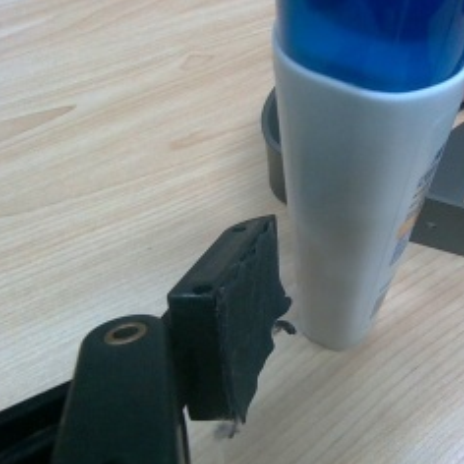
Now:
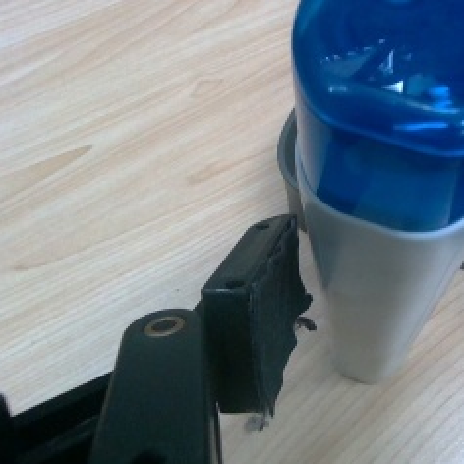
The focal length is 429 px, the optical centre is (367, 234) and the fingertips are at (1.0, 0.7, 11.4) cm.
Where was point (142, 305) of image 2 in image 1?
[113, 260]
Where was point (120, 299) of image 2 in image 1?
[90, 253]
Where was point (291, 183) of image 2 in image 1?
[275, 149]
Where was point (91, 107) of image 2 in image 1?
[79, 69]
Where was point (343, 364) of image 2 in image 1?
[310, 330]
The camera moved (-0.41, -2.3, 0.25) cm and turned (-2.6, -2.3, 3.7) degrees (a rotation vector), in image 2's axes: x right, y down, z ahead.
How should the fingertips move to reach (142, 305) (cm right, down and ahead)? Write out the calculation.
Same point in image 1: (113, 260)
Lens distortion: small
Without the rotation = (113, 260) rotated by (2.6, 2.3, -3.7) degrees = (138, 256)
Parallax in y = 256 − 305 = -49 px
Pixels from centre = 256 − 234 = 22 px
Depth = (focal length × move down − pixels from centre × move ahead) ÷ parallax = (429 × (-2.3) − 22 × 0.25) ÷ (-49) = (-986.7 − 5.5) ÷ (-49) = -992.2 ÷ (-49) = 20.2 cm
Right of the camera = (x − centre x) × depth ÷ focal length = (142 − 367) × 20.2 ÷ 429 = -10.6 cm
Down from the camera = (y − centre y) × depth ÷ focal length = (305 − 234) × 20.2 ÷ 429 = 3.3 cm
Offset = (right, down, depth) − fingertips = (-10.6, 3.3, 20.2) − (1.0, 0.7, 11.4) = (-11.6, 2.6, 8.8) cm
Between the fingers? no
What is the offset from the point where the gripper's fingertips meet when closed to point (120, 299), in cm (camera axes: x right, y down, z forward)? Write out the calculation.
Same point in image 1: (90, 253)
Lens distortion: small
Without the rotation = (90, 253) rotated by (2.6, 2.3, -3.7) degrees = (115, 250)
Parallax in y = 250 − 299 = -49 px
Pixels from centre = 250 − 234 = 16 px
Depth = (focal length × move down − pixels from centre × move ahead) ÷ parallax = (429 × (-2.3) − 16 × 0.25) ÷ (-49) = (-986.7 − 4) ÷ (-49) = -990.7 ÷ (-49) = 20.2 cm
Right of the camera = (x − centre x) × depth ÷ focal length = (120 − 367) × 20.2 ÷ 429 = -11.6 cm
Down from the camera = (y − centre y) × depth ÷ focal length = (299 − 234) × 20.2 ÷ 429 = 3.1 cm
Offset = (right, down, depth) − fingertips = (-11.6, 3.1, 20.2) − (1.0, 0.7, 11.4) = (-12.6, 2.4, 8.8) cm
Between the fingers? no
